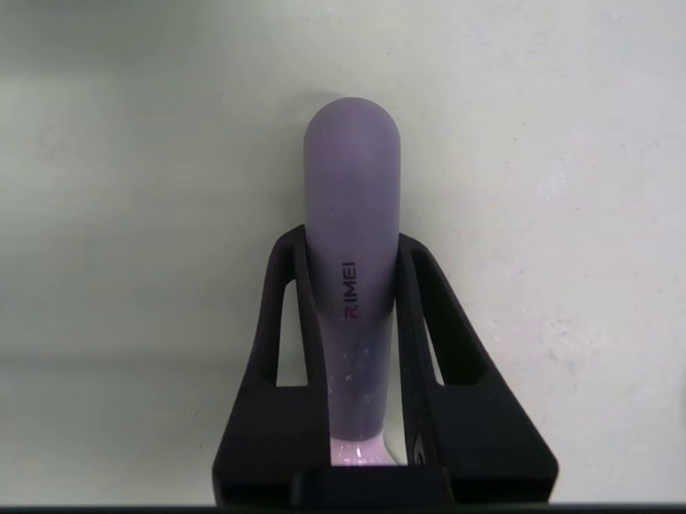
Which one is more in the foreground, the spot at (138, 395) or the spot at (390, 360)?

the spot at (138, 395)

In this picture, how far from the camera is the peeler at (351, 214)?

0.129 metres

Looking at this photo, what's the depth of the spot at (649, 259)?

0.142 metres

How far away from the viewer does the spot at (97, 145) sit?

0.129 metres

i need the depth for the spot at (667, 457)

0.147 metres

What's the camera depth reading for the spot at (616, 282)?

0.142 metres

